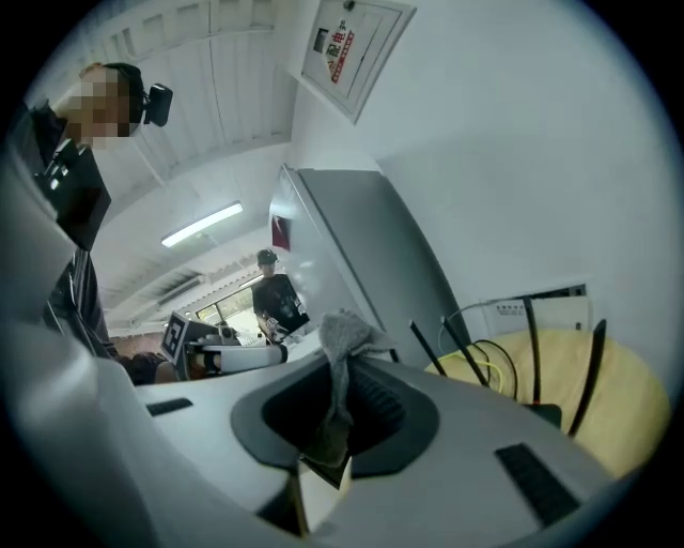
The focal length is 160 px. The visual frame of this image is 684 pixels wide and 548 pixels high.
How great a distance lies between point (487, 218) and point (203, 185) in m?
2.737

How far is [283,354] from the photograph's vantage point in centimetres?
18.1

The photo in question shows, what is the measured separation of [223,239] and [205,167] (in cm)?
149.9

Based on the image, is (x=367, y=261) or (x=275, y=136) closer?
(x=367, y=261)

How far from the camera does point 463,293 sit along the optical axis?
479mm

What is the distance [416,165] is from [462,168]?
0.486 feet

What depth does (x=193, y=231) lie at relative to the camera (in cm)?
162.0

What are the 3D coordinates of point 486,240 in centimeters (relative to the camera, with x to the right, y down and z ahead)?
(39.4, -9.2, 34.5)

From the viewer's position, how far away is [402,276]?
0.616 m

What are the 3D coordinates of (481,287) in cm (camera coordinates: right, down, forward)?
(43.6, 4.1, 40.9)

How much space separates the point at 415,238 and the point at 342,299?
0.510 meters

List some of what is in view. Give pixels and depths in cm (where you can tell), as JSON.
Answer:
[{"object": "antennas", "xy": [534, 350]}, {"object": "cloth", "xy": [343, 346], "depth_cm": 9.9}]

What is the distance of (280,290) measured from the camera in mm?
1628

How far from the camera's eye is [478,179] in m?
0.295

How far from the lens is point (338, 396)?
0.093 meters

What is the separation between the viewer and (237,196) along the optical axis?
2145 mm

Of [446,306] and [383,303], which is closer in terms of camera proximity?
[383,303]
